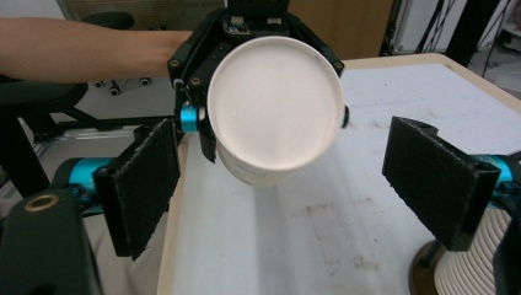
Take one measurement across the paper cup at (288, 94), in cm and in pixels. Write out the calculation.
Actual size ≈ 5.5 cm
Endpoints: (218, 141), (331, 67)
Size in pixels = √((331 - 218)² + (141 - 67)²) = 135 px
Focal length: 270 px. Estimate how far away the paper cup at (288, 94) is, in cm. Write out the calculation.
Depth = focal length × actual size / size in pixels = 270 × 5.5 / 135 = 11.0 cm
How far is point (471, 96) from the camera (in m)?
0.452
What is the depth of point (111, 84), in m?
1.985
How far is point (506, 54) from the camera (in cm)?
220.2
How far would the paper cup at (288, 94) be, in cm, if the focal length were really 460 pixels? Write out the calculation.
Depth = focal length × actual size / size in pixels = 460 × 5.5 / 135 = 18.7 cm
